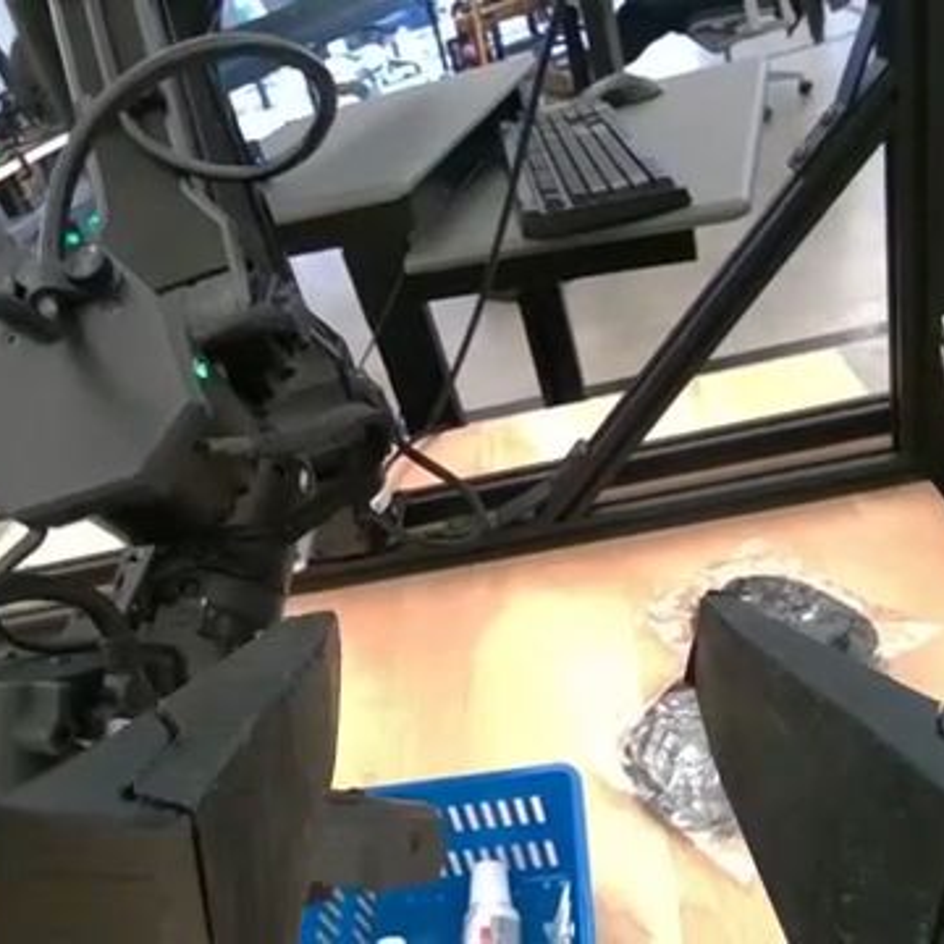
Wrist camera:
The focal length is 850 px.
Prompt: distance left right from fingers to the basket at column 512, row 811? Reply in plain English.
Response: The left/right displacement of the basket relative to the tool tip is 21 mm to the right.

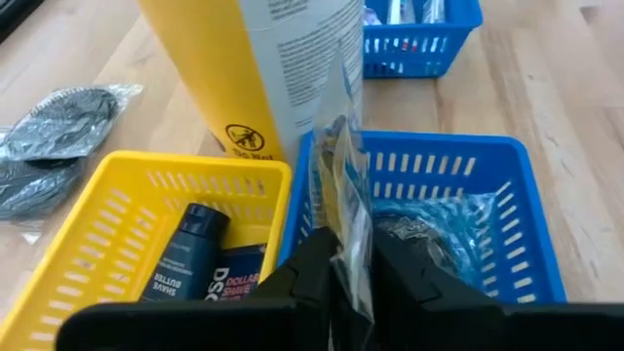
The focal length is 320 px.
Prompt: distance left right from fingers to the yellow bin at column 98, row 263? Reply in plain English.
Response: The left/right displacement of the yellow bin relative to the tool tip is 130 mm to the left.

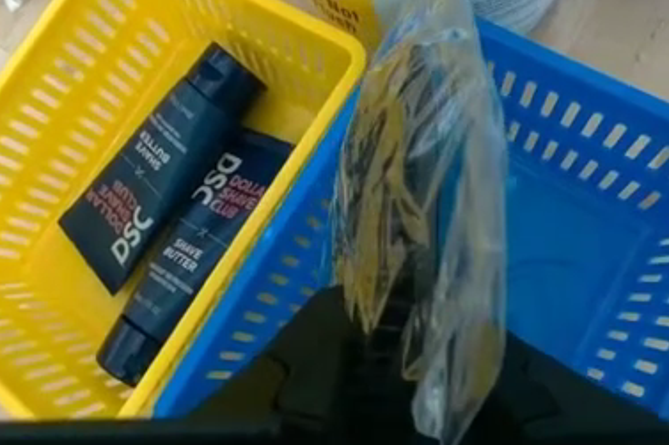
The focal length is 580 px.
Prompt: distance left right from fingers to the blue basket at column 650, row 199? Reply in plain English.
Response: The left/right displacement of the blue basket at column 650, row 199 relative to the tool tip is 94 mm to the right.

